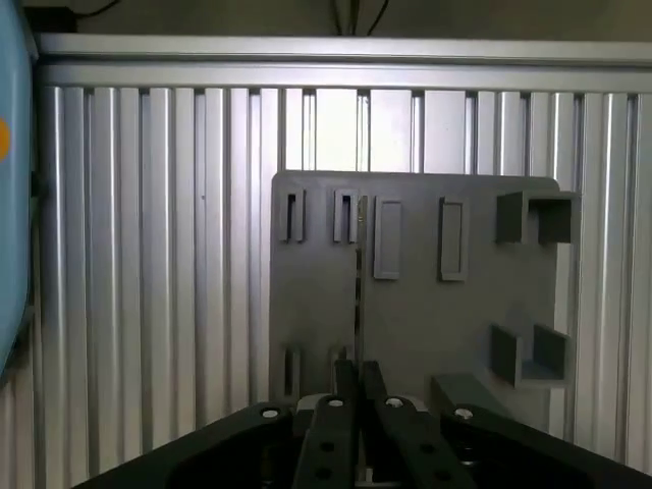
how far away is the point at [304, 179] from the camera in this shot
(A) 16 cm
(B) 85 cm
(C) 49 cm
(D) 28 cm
D
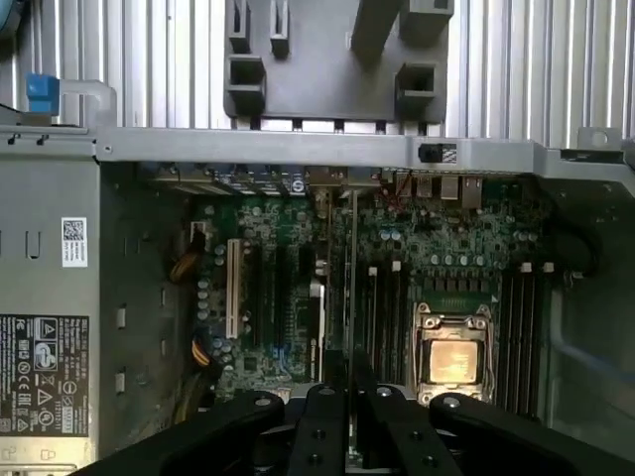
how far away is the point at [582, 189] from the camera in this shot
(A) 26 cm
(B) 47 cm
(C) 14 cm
A
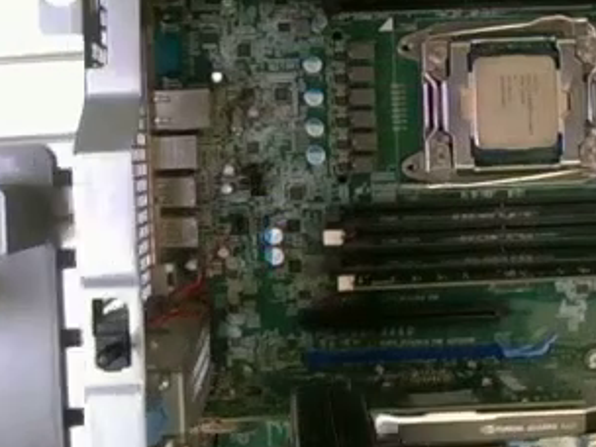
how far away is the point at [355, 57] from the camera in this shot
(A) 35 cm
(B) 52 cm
A
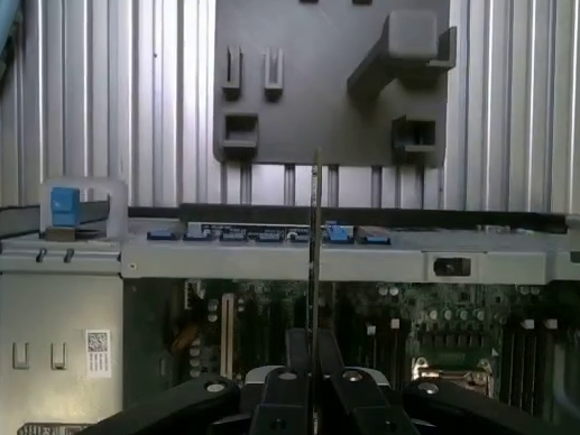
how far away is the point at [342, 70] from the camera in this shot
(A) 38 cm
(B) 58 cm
A
